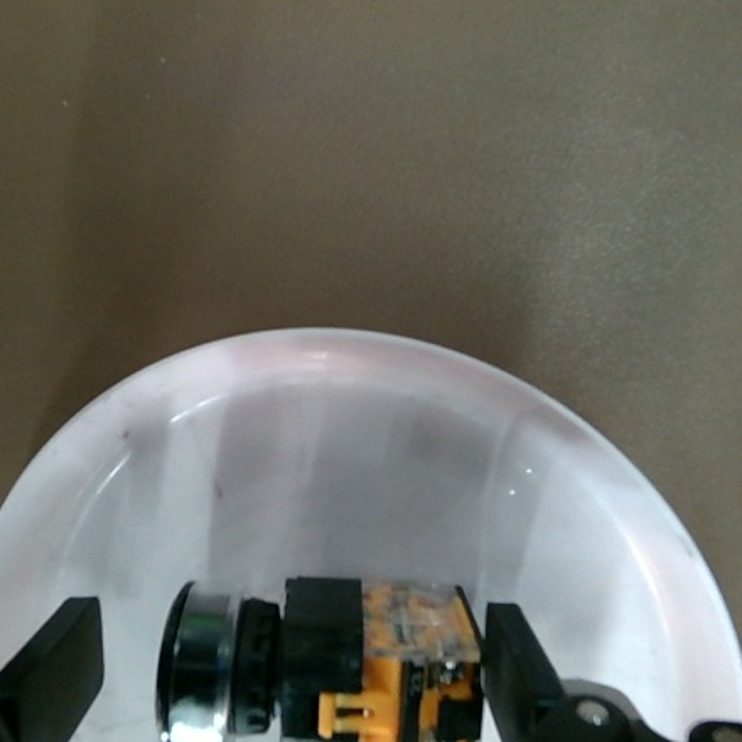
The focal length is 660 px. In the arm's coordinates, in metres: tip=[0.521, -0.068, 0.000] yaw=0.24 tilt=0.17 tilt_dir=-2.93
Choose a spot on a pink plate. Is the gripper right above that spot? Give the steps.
Pink plate: at (358, 412)
Going straight down, the gripper lands at: (300, 618)
Offset right in the picture ≈ 0.015 m
Offset up in the picture ≈ 0.052 m
Picture right, in the arm's axes = (cos(yaw), sin(yaw)) = (cos(0.24), sin(0.24)) = (0.971, 0.238)
Picture up, in the arm's axes = (-sin(yaw), cos(yaw)) = (-0.238, 0.971)
Move = offset right × picture right + offset up × picture up = 0.015 × (0.971, 0.238) + 0.052 × (-0.238, 0.971) = (0.002, 0.054) m
Goal = tip + move = (0.521, -0.068) + (0.002, 0.054) = (0.523, -0.014) m
Length of the move = √(0.002² + 0.054²) = 0.054 m
Lined up (within 0.02 m)? 0.054 ≥ 0.02, so no
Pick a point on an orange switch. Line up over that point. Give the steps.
Orange switch: at (341, 672)
Going straight down, the gripper lands at: (300, 618)
Offset right in the picture ≈ 0.015 m
Offset up in the picture ≈ 0.003 m
Picture right, in the arm's axes = (cos(yaw), sin(yaw)) = (cos(0.24), sin(0.24)) = (0.971, 0.238)
Picture up, in the arm's axes = (-sin(yaw), cos(yaw)) = (-0.238, 0.971)
Move = offset right × picture right + offset up × picture up = 0.015 × (0.971, 0.238) + 0.003 × (-0.238, 0.971) = (0.014, 0.006) m
Goal = tip + move = (0.521, -0.068) + (0.014, 0.006) = (0.535, -0.062) m
Length of the move = √(0.014² + 0.006²) = 0.015 m
Lined up already (within 0.02 m)? 0.015 < 0.02, so yes
